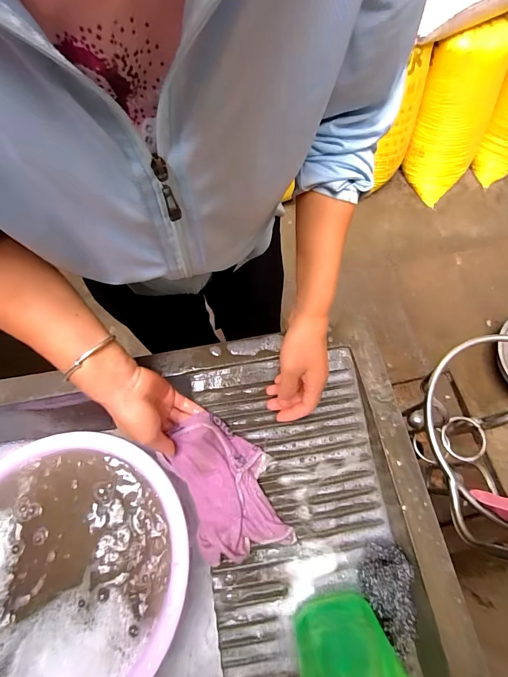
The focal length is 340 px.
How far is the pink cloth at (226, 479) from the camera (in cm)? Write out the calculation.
Edges: (185, 419), (247, 556)
Actual size ~ 19.1 cm
Size in the image = sqrt((247 - 185)**2 + (556 - 419)**2) = 150 px
Distance from the camera = focal length * actual size / size in the image = 340 * 19.1 / 150 = 43.3 cm
